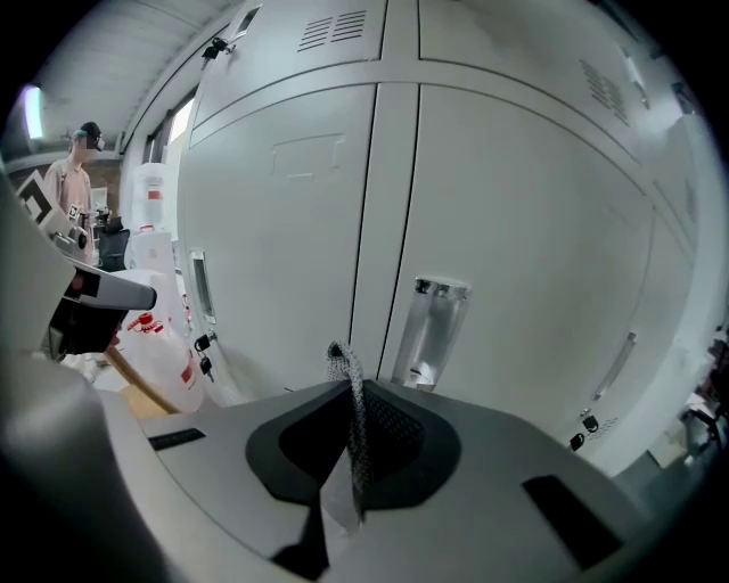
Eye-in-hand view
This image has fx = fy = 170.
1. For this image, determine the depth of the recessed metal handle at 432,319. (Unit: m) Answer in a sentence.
I'd say 0.125 m.
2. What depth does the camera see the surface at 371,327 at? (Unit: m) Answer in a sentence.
Its depth is about 0.140 m.
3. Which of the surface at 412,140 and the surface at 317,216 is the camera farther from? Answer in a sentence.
That's the surface at 317,216.
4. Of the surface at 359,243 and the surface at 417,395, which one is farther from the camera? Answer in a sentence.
The surface at 359,243 is more distant.
